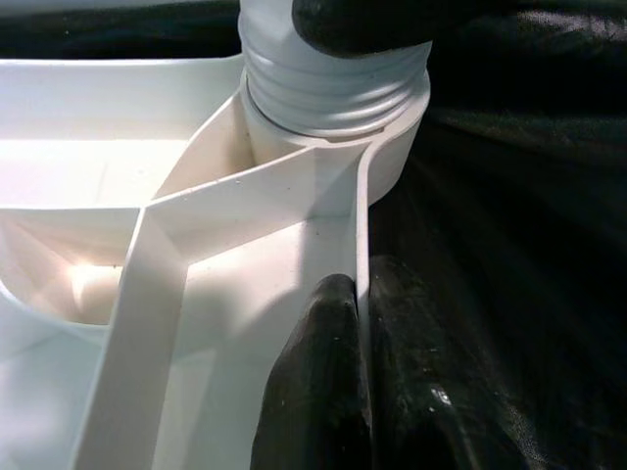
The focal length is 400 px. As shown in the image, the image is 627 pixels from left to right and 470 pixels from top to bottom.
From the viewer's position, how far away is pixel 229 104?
139 mm

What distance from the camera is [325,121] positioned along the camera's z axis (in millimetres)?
107

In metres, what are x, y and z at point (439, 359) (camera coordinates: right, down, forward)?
(0.018, 0.018, 0.060)

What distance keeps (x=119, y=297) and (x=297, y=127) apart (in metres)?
0.07

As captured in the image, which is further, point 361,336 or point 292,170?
point 292,170

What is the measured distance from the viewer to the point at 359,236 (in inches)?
3.63

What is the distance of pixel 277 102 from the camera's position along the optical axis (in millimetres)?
108

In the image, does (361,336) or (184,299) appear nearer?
(361,336)

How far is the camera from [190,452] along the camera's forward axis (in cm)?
10.8

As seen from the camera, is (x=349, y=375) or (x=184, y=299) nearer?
(x=349, y=375)

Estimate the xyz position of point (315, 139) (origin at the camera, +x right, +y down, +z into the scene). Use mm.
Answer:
(0, -28, 112)

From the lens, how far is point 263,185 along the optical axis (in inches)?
4.77

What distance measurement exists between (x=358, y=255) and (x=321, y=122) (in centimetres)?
4.0

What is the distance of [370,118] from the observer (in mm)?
107

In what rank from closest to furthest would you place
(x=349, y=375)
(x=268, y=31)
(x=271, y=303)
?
(x=349, y=375) → (x=268, y=31) → (x=271, y=303)

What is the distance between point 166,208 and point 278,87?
0.05 meters

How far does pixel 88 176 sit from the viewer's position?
0.17 metres

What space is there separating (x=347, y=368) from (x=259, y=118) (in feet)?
0.28

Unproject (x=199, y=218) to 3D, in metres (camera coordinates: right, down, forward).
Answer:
(-0.037, -0.006, 0.124)

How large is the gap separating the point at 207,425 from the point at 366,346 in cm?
6.5

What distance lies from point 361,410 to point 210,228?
0.09 m

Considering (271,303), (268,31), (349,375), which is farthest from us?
(271,303)

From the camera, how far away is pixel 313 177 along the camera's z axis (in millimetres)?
122
